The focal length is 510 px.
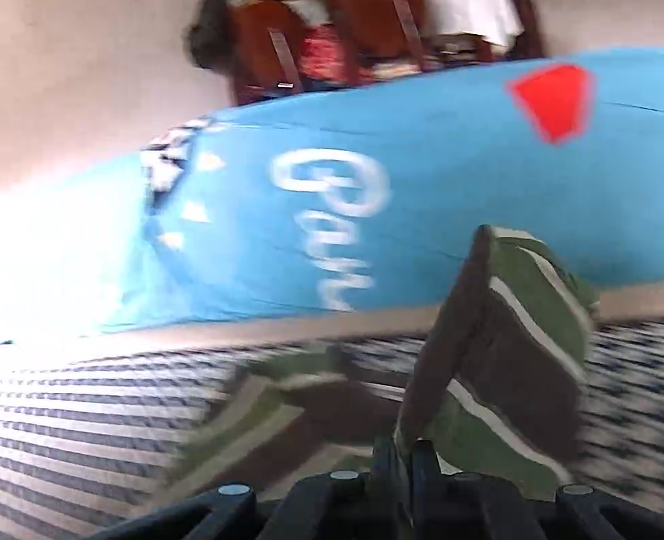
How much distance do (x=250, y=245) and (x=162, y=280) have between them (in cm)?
10.3

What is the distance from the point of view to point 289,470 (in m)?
0.265

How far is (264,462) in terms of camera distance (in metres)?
0.276

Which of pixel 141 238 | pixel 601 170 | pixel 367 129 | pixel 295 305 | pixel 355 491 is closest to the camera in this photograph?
pixel 355 491

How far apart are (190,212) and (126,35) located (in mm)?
1414

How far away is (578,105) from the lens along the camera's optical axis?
315 mm

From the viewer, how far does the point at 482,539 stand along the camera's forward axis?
0.235ft

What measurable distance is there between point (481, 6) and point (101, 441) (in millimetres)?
1798

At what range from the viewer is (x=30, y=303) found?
552mm

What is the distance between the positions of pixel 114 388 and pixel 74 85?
129.2cm

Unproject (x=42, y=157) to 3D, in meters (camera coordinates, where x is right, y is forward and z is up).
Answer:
(-0.833, 1.270, 0.340)

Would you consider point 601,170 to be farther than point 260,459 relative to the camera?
Yes

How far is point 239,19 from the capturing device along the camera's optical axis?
157.2 centimetres

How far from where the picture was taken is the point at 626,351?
0.272 m

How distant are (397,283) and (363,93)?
152 millimetres

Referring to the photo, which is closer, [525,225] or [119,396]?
[525,225]

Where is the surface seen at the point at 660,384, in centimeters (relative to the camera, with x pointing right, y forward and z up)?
(18.6, 24.0, -6.1)

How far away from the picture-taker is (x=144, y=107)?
1580 mm

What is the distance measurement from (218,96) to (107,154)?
0.573 meters

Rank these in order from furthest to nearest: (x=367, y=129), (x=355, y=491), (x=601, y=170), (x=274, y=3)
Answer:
(x=274, y=3) → (x=367, y=129) → (x=601, y=170) → (x=355, y=491)

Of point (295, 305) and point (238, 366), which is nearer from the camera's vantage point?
point (238, 366)

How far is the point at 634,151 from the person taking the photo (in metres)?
0.304

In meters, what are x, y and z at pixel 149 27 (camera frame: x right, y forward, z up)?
(-0.656, 1.568, 0.857)
